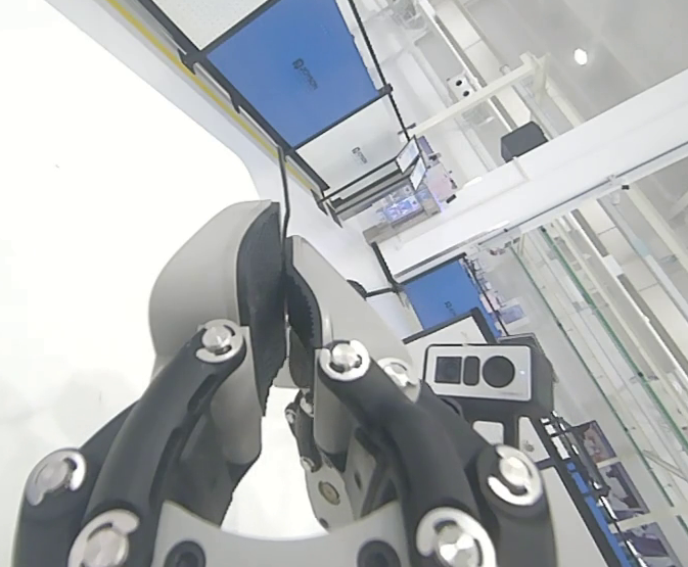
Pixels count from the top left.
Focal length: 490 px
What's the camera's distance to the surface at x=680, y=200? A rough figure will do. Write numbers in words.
Four hundred forty-two centimetres

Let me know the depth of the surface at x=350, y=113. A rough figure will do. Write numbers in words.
Three hundred forty-nine centimetres

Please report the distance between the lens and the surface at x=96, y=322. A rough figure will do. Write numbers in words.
Thirty centimetres

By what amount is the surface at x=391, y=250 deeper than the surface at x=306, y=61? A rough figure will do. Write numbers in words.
One hundred thirty-nine centimetres

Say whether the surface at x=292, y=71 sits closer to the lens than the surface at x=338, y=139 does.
Yes

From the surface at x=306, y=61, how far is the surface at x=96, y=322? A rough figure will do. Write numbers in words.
Two hundred ninety-two centimetres

